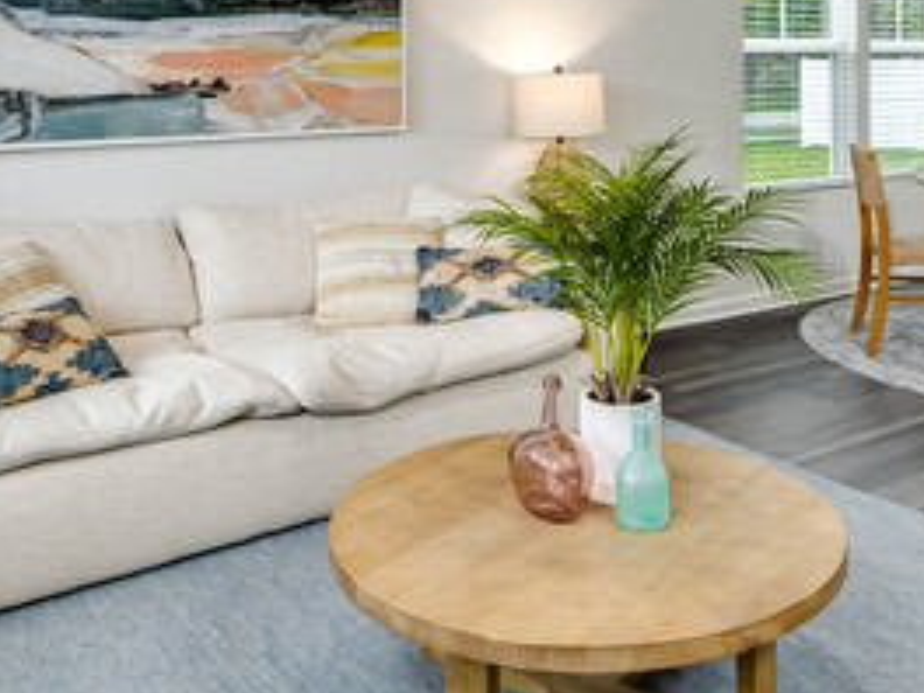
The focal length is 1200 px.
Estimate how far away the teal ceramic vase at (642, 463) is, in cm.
236.5
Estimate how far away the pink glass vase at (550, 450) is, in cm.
240.0
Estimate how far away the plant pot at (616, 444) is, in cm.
248.4
